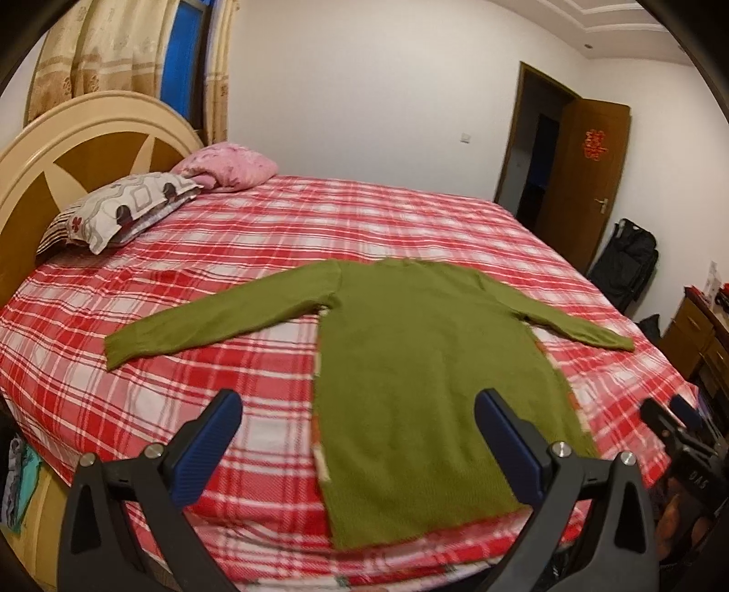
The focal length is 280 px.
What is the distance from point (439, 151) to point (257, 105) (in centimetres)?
157.3

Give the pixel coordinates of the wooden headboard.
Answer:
[59, 155]

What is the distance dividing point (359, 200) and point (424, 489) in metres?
1.061

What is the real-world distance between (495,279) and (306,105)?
203.9 centimetres

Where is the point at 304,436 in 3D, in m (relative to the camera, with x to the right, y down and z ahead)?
(-0.057, 0.141, 0.284)

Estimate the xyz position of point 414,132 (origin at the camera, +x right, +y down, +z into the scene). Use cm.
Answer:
(49.6, -150.6, 198.2)

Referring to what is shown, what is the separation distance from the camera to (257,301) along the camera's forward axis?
0.444 metres

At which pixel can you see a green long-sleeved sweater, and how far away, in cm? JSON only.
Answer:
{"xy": [424, 364], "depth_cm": 38.0}

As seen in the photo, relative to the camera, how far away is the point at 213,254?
582 millimetres

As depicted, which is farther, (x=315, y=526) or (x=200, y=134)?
(x=200, y=134)

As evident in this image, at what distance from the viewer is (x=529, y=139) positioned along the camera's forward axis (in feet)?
10.254

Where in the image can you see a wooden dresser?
(697, 337)

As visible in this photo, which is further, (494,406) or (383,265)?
(383,265)

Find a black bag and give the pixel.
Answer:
(629, 264)

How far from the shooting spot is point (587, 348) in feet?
1.481

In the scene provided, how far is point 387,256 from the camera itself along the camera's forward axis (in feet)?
2.208

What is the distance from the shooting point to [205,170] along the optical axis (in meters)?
0.995

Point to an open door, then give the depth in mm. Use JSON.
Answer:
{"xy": [579, 182], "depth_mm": 1888}

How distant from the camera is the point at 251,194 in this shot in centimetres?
101.2

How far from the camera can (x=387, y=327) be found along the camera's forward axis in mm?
437

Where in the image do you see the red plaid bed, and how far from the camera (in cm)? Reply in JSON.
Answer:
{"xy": [182, 410], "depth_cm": 27.6}

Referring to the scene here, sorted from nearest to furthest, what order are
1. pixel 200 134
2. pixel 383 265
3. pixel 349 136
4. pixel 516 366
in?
pixel 516 366
pixel 383 265
pixel 200 134
pixel 349 136

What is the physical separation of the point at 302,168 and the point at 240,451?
7.482 ft
